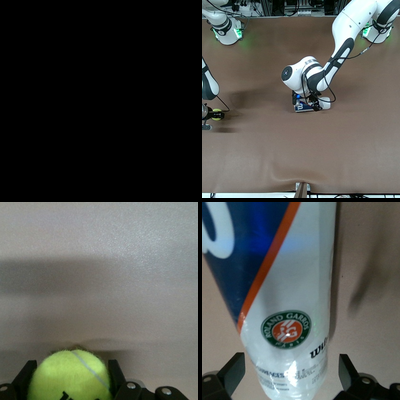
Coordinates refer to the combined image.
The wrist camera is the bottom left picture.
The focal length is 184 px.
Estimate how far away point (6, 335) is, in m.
0.16
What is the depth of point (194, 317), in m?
0.15
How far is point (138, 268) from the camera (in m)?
0.15
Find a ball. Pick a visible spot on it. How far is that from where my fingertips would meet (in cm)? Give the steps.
Where the fingertips would meet: pixel (72, 368), depth ≈ 16.4 cm
Ball: pixel (70, 384), depth ≈ 11.5 cm
Ahead = object depth - fingertip depth = 11.5 - 16.4 = -4.9 cm
Right of the fingertips ≈ 0.2 cm
Down from the fingertips ≈ -0.8 cm
Total distance = √(ahead² + right² + down²) = √((-4.9)² + 0.2² + (-0.8)²) = 5.0 cm
